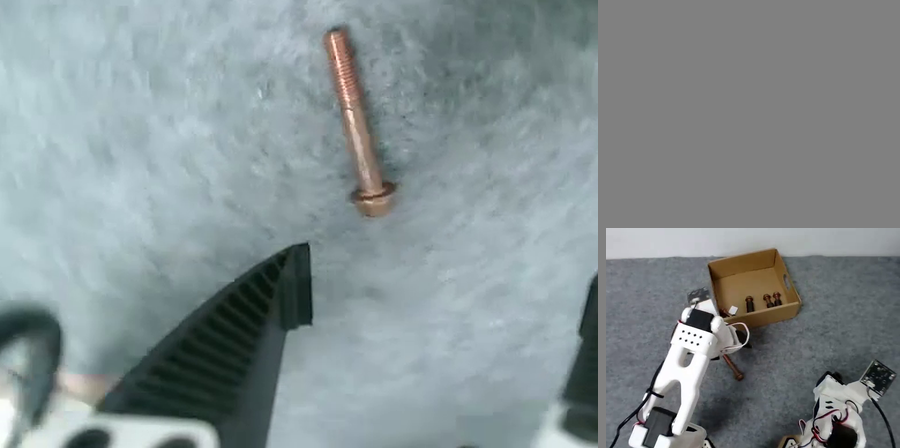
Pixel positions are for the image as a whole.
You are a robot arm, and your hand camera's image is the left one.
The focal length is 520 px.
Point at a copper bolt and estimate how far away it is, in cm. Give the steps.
Location: (357, 119)
Opposite edges: (344, 27), (378, 215)
Apparent span = √((378 − 344)² + (215 − 27)²) = 191 px
Physical span ≈ 8.1 cm
Distance from the camera = focal length × physical span / apparent span = 520 × 8.1 / 191 = 22.1 cm
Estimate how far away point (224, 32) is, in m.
0.20
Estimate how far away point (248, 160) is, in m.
0.22
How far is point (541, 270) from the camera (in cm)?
25.0
